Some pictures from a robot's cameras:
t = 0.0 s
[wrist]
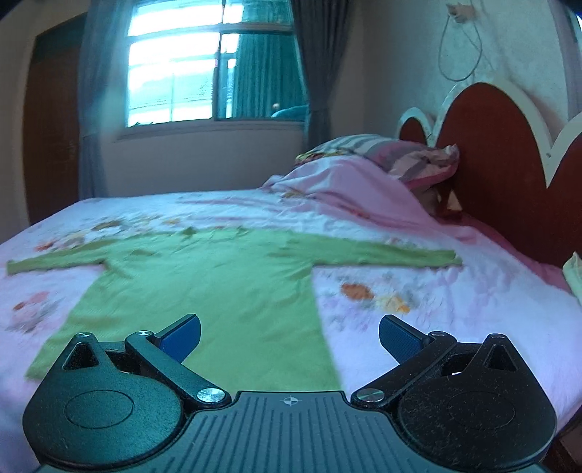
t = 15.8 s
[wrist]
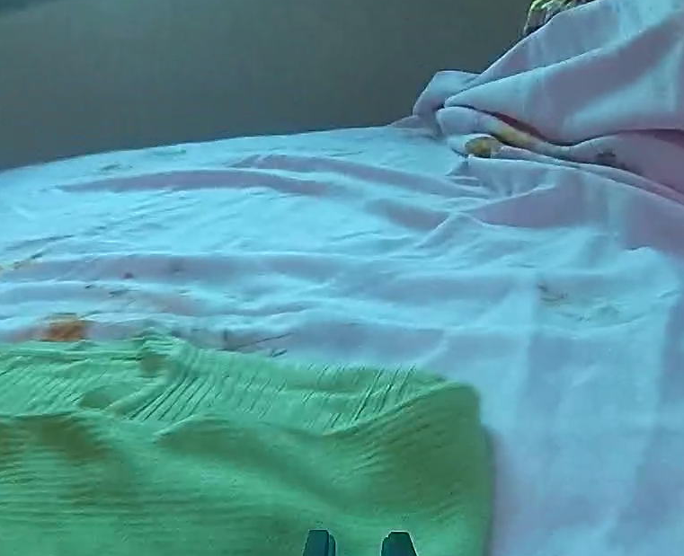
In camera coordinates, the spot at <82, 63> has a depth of 162cm.
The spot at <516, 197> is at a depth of 47cm.
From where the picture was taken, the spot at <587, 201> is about 44cm away.
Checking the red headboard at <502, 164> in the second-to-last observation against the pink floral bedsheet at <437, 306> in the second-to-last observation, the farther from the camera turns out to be the red headboard.
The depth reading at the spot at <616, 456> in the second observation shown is 21cm.
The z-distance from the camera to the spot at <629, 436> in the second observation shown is 22cm.
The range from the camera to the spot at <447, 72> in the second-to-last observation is 86cm.
